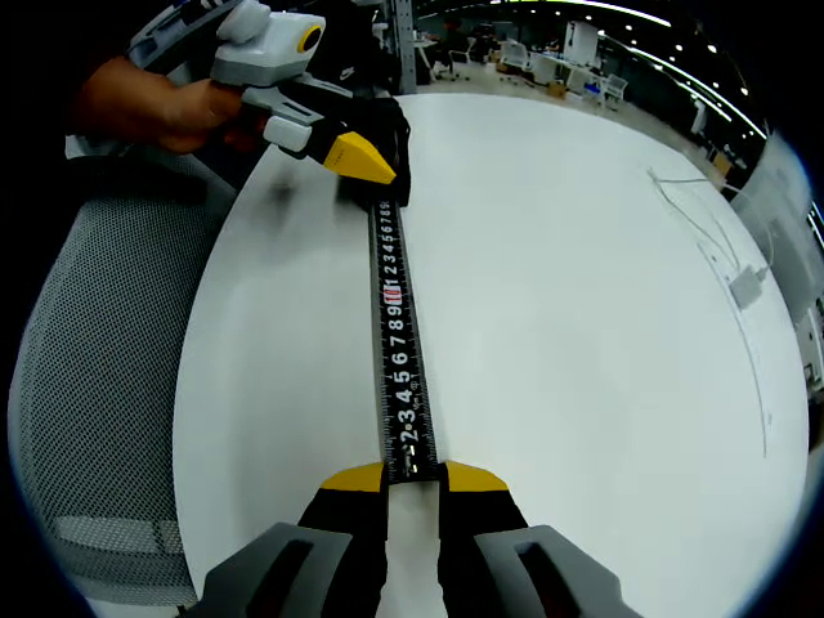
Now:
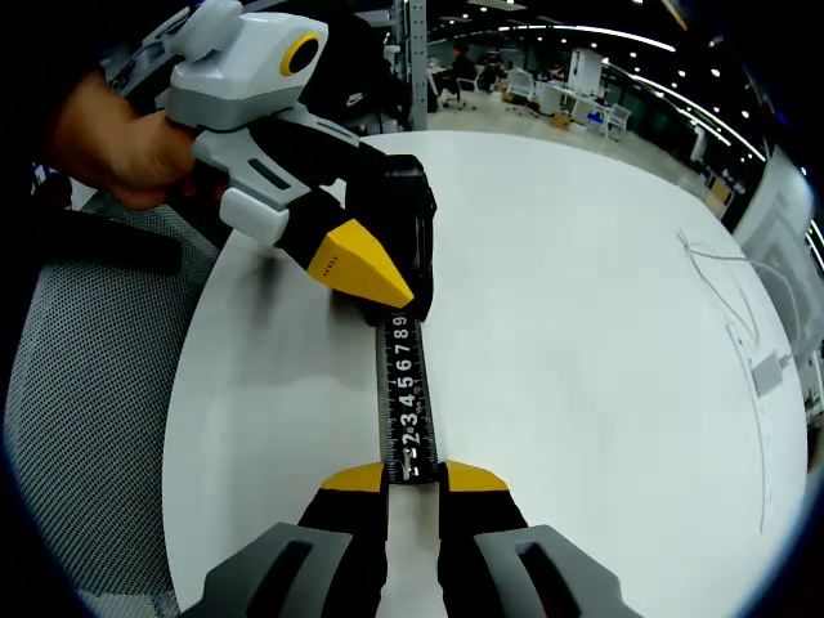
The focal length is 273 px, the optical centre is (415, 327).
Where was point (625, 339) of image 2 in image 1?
[579, 224]
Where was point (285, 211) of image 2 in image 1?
[309, 127]
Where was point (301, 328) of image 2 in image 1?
[313, 222]
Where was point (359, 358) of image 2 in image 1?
[358, 233]
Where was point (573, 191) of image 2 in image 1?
[540, 131]
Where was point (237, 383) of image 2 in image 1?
[259, 264]
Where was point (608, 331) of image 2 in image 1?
[562, 217]
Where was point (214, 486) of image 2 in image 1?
[229, 345]
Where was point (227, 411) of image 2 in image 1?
[248, 285]
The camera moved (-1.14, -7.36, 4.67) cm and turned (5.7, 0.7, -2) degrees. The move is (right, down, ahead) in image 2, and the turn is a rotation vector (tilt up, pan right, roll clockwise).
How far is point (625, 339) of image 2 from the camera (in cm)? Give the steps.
Same point in image 1: (579, 224)
Lens distortion: too large to triangulate
Estimated depth ≈ 15.8 cm
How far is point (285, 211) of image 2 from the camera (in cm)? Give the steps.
Same point in image 1: (309, 127)
Lens distortion: too large to triangulate
Estimated depth ≈ 10.2 cm
